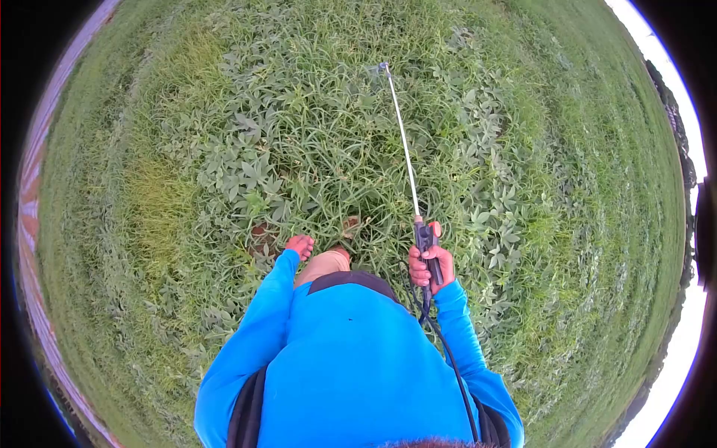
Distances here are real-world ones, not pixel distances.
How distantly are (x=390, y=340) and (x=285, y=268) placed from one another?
1.232 ft

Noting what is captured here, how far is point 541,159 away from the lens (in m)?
1.13

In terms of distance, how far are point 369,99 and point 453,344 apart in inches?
42.78

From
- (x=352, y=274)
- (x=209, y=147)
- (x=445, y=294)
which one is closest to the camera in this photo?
(x=445, y=294)

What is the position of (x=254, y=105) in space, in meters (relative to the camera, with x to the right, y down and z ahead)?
(-0.552, -0.650, 0.927)

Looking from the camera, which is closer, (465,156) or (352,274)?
(352,274)

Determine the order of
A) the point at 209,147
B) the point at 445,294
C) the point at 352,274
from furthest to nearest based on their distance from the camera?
the point at 209,147 > the point at 352,274 > the point at 445,294

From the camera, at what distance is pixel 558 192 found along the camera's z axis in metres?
1.30

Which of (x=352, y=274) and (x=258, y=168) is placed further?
(x=258, y=168)

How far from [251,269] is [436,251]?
808 millimetres

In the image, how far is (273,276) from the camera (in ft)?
1.76

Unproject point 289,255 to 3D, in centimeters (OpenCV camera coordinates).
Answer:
(-20.8, 5.9, 61.8)

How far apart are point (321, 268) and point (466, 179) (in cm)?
83.9

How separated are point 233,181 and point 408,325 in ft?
3.28

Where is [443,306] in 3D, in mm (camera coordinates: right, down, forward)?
(174, 156, 459)

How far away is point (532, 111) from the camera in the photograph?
108.3cm

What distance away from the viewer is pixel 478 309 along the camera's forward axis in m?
1.10

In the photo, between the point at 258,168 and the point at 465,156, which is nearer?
the point at 258,168

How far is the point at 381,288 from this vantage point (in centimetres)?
57.7

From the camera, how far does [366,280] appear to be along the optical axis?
56.4 cm

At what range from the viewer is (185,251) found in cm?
96.4

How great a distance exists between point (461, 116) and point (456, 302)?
101.5 cm

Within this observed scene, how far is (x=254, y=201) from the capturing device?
0.96 metres
